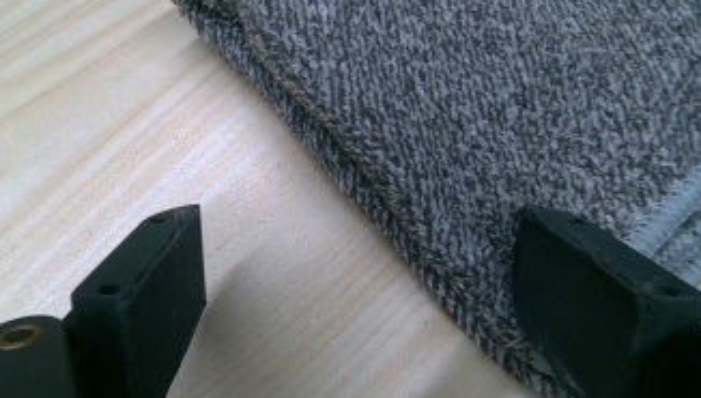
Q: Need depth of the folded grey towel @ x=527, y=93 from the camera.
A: 10.3 centimetres
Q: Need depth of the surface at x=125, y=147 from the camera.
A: 12.4 centimetres
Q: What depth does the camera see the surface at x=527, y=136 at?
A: 10.1 centimetres
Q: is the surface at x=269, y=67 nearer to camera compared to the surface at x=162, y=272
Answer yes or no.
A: No
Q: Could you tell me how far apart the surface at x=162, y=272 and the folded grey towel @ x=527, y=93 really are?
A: 8.2 centimetres
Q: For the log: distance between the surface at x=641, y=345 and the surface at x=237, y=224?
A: 8.6 centimetres
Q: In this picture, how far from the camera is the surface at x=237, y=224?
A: 11.7 centimetres
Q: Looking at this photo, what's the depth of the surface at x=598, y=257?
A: 7.4 centimetres
